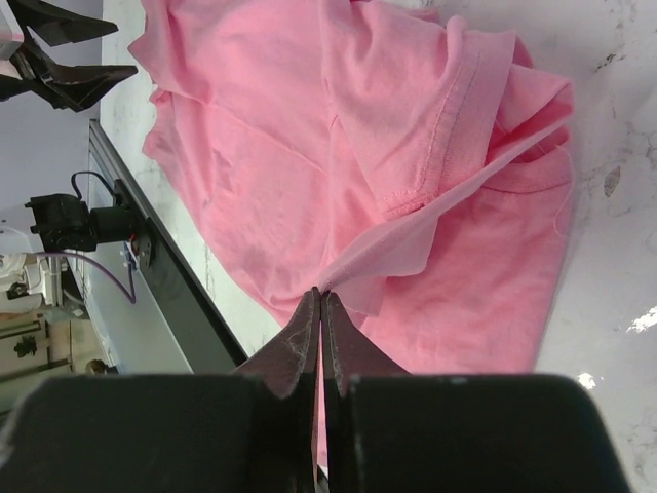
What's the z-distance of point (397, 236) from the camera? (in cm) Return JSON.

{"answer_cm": 18.8}

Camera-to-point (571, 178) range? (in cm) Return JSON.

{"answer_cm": 20.0}

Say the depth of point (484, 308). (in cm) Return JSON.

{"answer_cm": 24.3}

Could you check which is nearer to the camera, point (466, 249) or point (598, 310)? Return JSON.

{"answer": "point (598, 310)"}

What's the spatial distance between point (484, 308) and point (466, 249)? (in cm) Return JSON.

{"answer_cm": 3.8}

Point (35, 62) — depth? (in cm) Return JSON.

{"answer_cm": 38.5}

